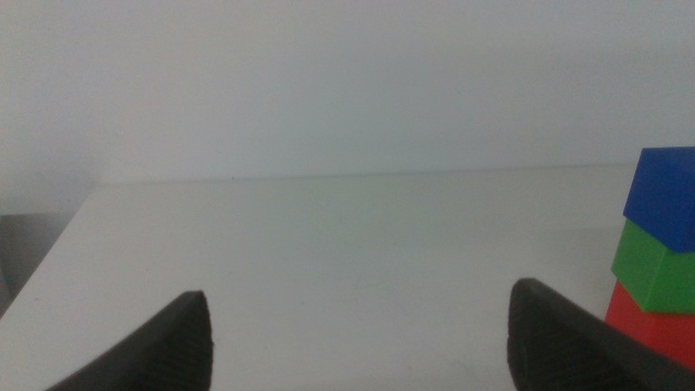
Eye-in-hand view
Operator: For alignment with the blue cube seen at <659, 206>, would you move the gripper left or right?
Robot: Right
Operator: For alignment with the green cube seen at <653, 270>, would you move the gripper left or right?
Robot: Right
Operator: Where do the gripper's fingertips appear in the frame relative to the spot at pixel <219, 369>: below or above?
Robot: Above
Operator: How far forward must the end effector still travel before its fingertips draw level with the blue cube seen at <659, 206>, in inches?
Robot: 7.6 inches
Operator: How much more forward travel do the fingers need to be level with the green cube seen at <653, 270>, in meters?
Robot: 0.179 meters
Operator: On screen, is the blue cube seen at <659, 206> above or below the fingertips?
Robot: Above
